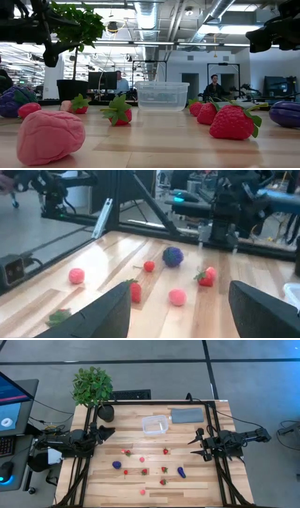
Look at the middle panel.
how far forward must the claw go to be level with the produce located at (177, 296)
Roughly 0.269 m.
